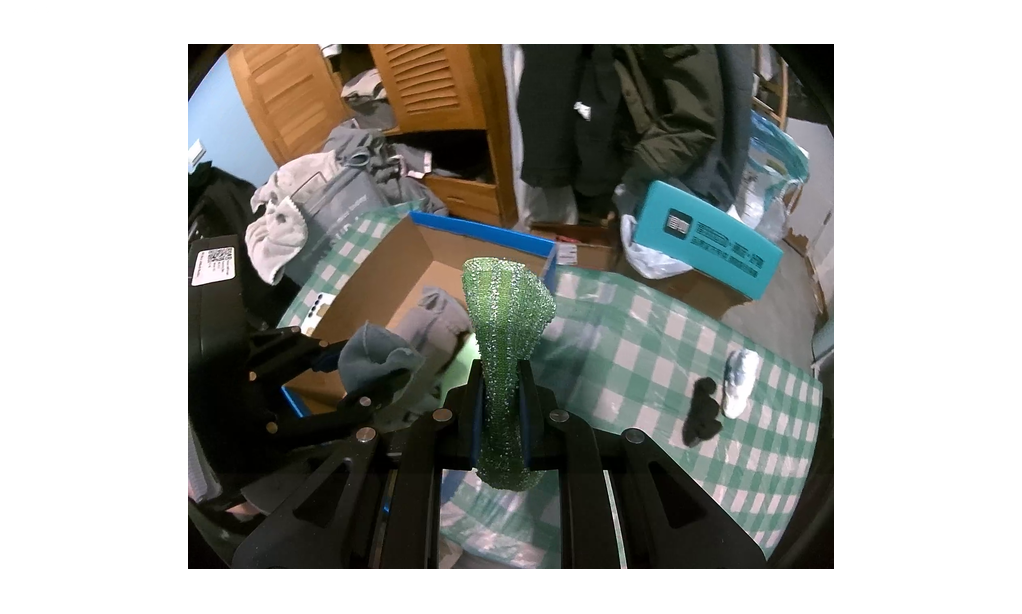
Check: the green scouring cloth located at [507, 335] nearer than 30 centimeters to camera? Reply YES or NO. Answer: YES
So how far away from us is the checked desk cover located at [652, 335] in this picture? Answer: 28.7 centimeters
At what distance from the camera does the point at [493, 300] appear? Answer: 11.9 centimeters
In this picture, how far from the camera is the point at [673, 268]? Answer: 39.7 centimeters
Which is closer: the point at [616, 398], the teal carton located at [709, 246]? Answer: the point at [616, 398]
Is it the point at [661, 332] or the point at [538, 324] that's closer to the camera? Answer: the point at [538, 324]
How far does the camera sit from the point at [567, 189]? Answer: 71.2 centimeters
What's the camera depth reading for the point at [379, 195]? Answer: 56.7 centimeters
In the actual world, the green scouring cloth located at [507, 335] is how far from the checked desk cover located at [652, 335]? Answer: 26.4 centimeters
